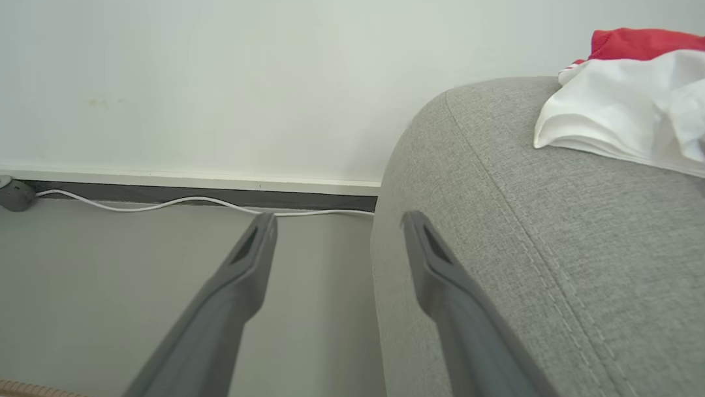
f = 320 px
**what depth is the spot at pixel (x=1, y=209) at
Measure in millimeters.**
497

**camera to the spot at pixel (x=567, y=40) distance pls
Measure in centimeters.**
40.5

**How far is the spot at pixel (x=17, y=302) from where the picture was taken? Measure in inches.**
15.2

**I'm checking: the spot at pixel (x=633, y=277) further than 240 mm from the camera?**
No

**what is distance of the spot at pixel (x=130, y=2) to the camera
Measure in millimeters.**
353

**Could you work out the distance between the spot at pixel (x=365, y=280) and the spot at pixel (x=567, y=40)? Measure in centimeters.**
40.1

